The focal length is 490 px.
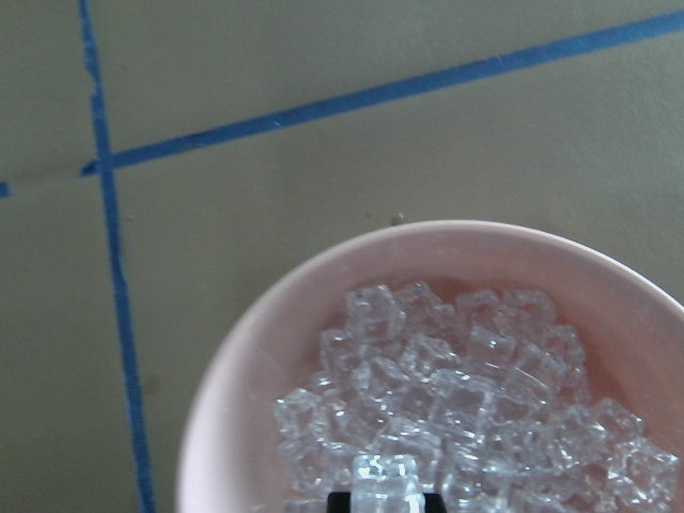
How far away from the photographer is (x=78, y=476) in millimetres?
275

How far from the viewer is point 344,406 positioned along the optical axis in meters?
0.21

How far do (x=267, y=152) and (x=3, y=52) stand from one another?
175 millimetres

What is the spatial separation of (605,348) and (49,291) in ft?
0.94

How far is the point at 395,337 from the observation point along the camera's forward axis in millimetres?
219

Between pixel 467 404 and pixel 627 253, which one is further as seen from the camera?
pixel 627 253

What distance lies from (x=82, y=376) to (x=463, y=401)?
8.17 inches

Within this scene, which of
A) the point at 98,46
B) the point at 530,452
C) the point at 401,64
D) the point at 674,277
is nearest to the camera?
the point at 530,452

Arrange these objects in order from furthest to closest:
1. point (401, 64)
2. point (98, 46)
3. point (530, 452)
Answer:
point (98, 46) → point (401, 64) → point (530, 452)

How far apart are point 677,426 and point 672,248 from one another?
0.08 metres

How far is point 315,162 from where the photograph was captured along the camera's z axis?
25.8 cm

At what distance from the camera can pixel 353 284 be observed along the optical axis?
225 millimetres

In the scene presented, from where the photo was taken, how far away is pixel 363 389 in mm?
214

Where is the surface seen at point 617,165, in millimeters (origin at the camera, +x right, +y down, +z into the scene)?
(131, -43, 235)

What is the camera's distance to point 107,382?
0.895ft

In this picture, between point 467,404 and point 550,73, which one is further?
point 550,73

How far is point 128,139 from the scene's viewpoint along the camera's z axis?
0.28 metres

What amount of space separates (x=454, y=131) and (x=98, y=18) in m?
0.21

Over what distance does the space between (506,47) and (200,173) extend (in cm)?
17.1

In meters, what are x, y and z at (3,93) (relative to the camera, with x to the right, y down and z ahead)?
(-0.198, -0.095, 0.288)

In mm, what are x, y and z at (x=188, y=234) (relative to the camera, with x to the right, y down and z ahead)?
(-83, -11, 267)

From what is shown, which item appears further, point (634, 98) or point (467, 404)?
point (634, 98)

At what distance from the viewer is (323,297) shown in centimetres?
22.4
